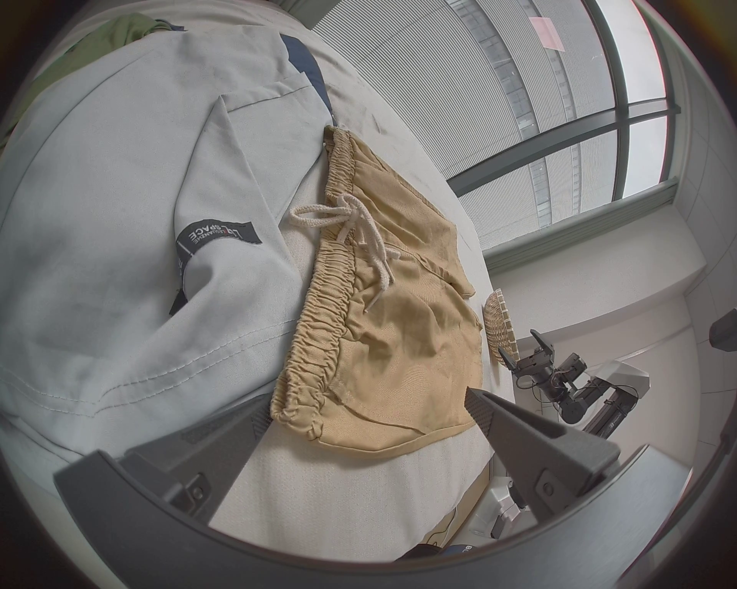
The actual distance between the spot at (286, 140) and the spot at (423, 340) is close to 250 millimetres.
The actual distance between the spot at (264, 140) and the spot at (195, 325) is close to 160 millimetres.
The actual distance between the spot at (300, 142) and the spot at (289, 258) is close to 135 millimetres.
From the camera, the spot at (339, 126) is more distant than the spot at (423, 340) by 41 millimetres.
Measured from the camera, the spot at (300, 142) sits behind the spot at (195, 325) by 101 millimetres.
The spot at (286, 140) sits 148 millimetres from the camera.
Judging by eye, the spot at (264, 140) is 130 millimetres from the camera.
